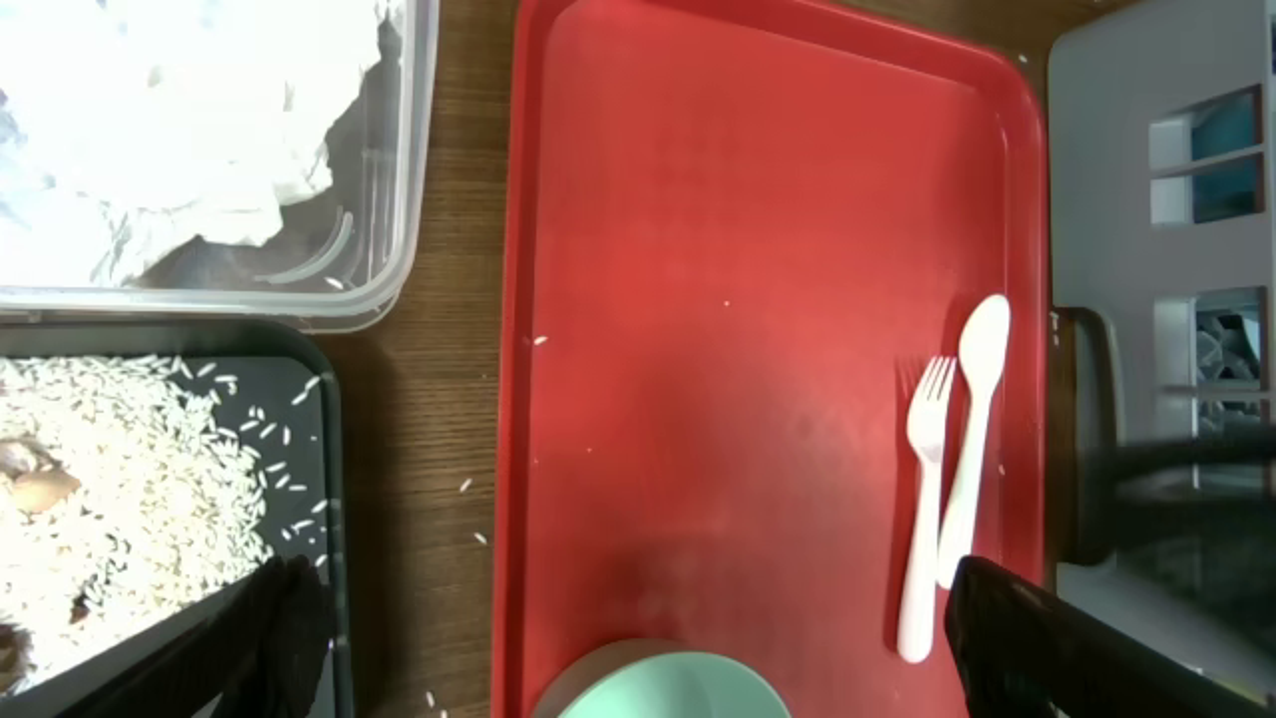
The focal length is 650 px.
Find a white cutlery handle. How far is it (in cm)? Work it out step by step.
Location: (920, 577)
Edge pixels: (913, 663), (928, 462)
Apparent span = √((928 − 913)² + (663 − 462)²) = 202 px
Real span ≈ 10.3 cm
Distance from the camera = focal length × real span ÷ apparent span = 650 × 10.3 ÷ 202 = 33.1 cm
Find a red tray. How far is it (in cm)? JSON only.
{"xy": [778, 150], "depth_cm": 31.5}
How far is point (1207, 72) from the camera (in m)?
0.316
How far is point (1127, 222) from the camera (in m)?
0.348
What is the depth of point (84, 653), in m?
0.212
